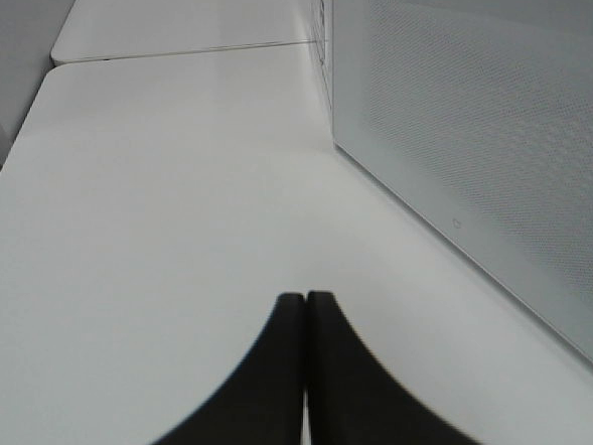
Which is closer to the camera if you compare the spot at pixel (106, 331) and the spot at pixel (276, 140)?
spot at pixel (106, 331)
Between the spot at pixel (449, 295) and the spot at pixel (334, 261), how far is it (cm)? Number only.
9.0
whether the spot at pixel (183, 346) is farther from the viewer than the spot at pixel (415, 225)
no
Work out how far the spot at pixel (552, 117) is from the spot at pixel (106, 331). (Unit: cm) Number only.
32.8
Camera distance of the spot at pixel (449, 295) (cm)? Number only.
37.2
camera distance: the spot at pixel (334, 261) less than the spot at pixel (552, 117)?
no
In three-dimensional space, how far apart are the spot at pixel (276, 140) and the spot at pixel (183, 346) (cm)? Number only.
22.6
